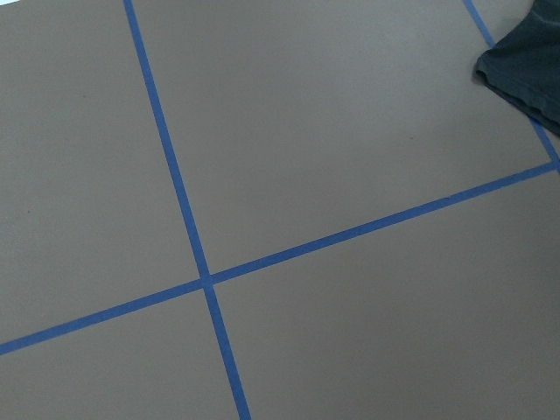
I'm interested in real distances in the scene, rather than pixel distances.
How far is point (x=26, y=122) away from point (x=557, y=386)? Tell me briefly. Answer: Estimated: 60.6 centimeters.
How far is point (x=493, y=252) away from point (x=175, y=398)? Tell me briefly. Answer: Estimated: 34.3 centimeters.
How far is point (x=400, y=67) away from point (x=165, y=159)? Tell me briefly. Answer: Estimated: 28.9 centimeters.
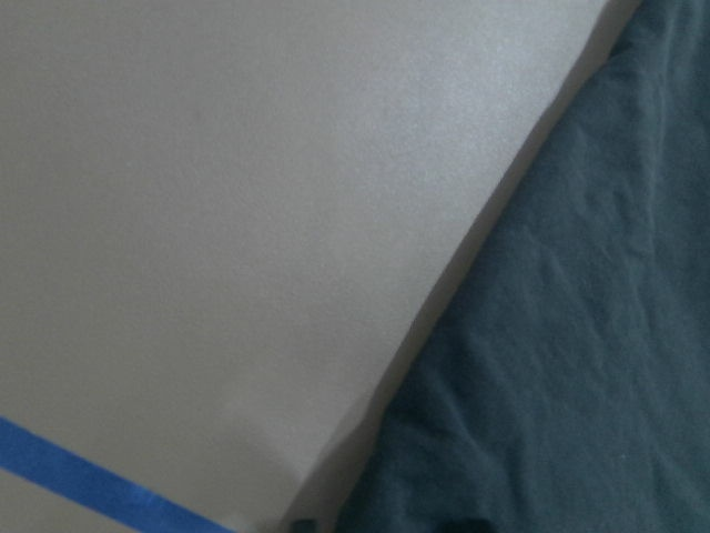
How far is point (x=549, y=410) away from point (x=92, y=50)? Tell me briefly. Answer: Estimated: 17.3 centimeters.
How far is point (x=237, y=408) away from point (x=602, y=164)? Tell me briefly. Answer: Estimated: 15.3 centimeters.
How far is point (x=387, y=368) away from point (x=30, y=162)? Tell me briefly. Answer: Estimated: 10.8 centimeters.
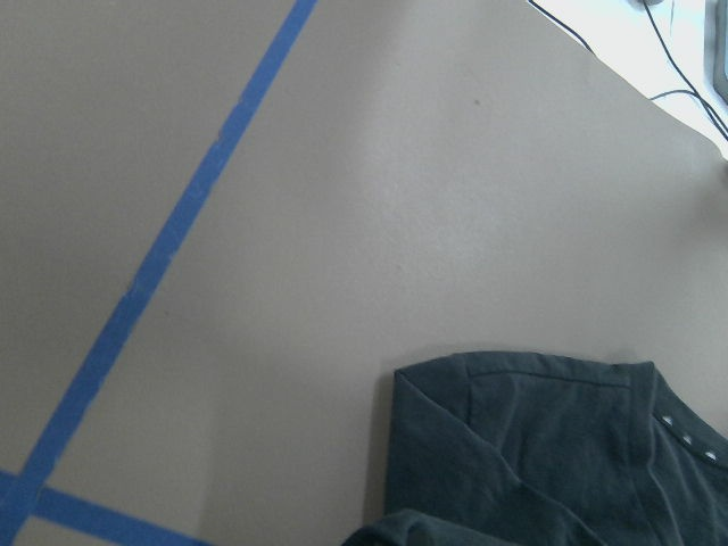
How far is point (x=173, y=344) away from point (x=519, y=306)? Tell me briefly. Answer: Estimated: 19.0 centimeters.
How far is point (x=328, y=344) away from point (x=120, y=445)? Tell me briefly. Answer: Estimated: 9.5 centimeters.
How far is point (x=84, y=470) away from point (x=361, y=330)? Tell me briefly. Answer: Estimated: 12.7 centimeters.
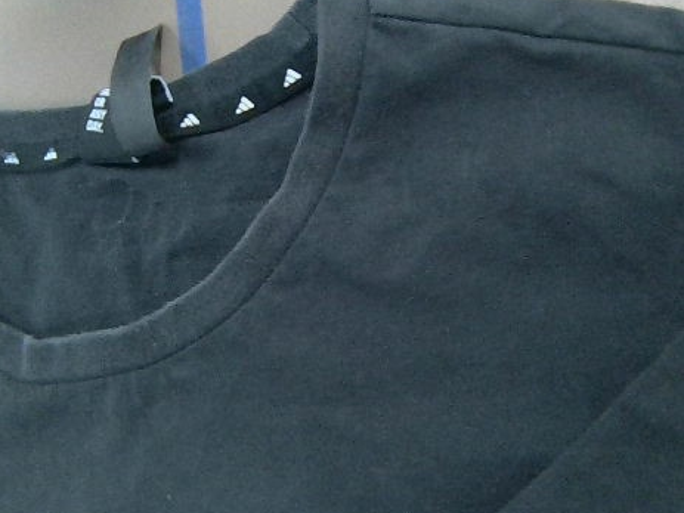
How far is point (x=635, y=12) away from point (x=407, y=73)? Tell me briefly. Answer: Estimated: 7.0 centimeters.
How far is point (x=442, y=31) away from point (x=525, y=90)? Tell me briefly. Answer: Estimated: 3.2 centimeters.
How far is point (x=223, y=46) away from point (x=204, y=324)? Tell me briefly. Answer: Estimated: 9.9 centimeters.
